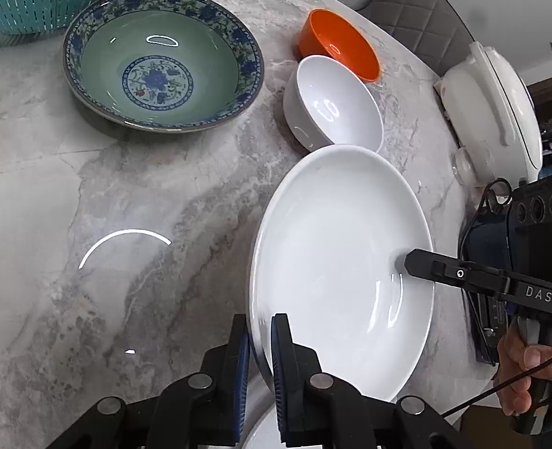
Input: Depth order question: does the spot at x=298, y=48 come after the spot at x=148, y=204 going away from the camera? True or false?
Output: True
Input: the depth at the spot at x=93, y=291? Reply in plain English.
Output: The distance between the camera and the spot at x=93, y=291 comes out to 6 inches.
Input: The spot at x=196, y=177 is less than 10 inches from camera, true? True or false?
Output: True
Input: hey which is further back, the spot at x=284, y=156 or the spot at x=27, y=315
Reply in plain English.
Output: Comparing how far the spot at x=284, y=156 and the spot at x=27, y=315 are from the camera, the farther is the spot at x=284, y=156.
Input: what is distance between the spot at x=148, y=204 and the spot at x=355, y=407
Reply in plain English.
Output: The spot at x=148, y=204 and the spot at x=355, y=407 sit about 7 inches from each other.
